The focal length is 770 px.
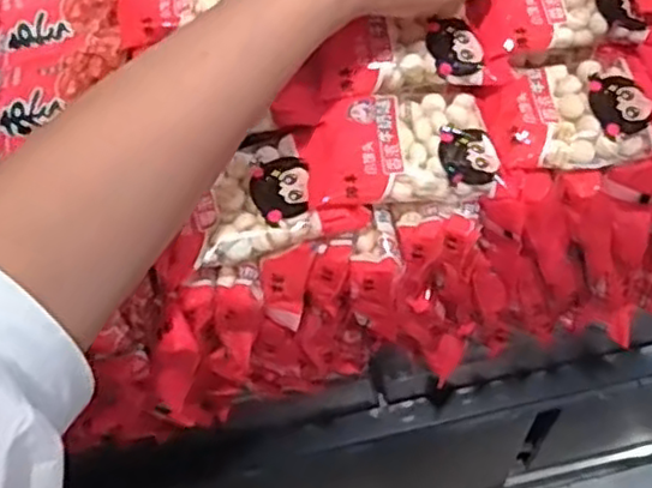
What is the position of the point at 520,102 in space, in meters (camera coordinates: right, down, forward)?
(0.107, -0.078, 0.407)

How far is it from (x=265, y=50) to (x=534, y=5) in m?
0.18

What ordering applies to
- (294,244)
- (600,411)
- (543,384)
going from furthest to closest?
1. (600,411)
2. (543,384)
3. (294,244)

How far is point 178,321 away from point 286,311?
0.06 m

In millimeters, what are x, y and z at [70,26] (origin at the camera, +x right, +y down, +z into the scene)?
(-156, -136, 481)

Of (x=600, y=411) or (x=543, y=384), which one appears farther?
(x=600, y=411)

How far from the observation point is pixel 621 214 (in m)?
0.42

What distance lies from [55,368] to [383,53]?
228 millimetres

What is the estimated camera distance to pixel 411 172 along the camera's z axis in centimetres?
39.6

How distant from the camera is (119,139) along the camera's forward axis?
0.997 feet

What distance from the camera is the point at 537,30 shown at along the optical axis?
415mm

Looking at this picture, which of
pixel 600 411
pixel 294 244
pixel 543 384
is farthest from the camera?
pixel 600 411

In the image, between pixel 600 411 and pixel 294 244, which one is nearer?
pixel 294 244

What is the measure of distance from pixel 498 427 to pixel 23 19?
1.05 m

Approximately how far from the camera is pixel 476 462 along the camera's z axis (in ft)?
4.29

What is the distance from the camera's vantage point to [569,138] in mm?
405

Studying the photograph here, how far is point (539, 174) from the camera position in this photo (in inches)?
15.82

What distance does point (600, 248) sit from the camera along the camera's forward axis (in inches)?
17.13

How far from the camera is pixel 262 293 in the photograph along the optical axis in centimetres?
42.0

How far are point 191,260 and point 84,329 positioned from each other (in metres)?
0.09

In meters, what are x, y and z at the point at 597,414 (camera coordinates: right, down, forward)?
(0.464, 0.286, 1.303)

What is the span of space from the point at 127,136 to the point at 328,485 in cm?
110.7
